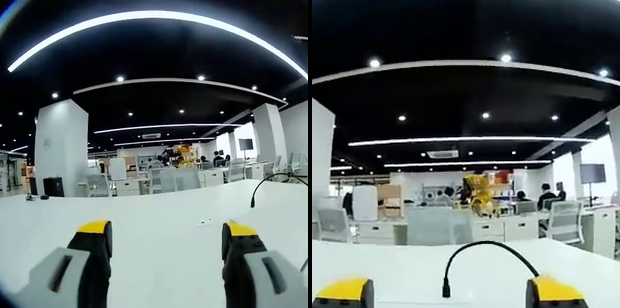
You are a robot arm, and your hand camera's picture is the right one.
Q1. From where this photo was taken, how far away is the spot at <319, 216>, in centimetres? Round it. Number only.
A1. 206

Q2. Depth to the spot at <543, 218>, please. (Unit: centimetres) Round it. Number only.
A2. 235

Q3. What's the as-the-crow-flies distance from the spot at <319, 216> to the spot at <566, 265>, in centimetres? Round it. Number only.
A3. 252

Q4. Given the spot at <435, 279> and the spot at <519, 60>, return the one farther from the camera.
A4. spot at <519, 60>

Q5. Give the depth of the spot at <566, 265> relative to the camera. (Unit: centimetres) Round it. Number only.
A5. 52

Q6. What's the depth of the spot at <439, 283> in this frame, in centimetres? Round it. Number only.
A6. 46

